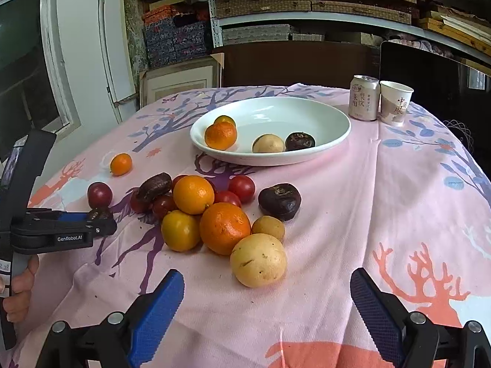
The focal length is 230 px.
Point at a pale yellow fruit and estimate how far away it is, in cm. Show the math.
Pixel: (258, 261)
Edges: (231, 267), (285, 253)
Size in pixels = sqrt((285 - 231)**2 + (267 - 253)**2) = 56 px
Real size ~ 4.2 cm
Depth = focal length * real size / size in pixels = 230 * 4.2 / 56 = 17.2 cm
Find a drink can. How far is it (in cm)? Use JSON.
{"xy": [364, 97], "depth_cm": 38.5}
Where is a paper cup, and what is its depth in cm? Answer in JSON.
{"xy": [396, 102], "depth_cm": 35.9}
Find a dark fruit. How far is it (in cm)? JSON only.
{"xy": [98, 213], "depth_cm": 22.6}
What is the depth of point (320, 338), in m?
0.139
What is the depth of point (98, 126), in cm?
109.2
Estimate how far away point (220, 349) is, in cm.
13.6
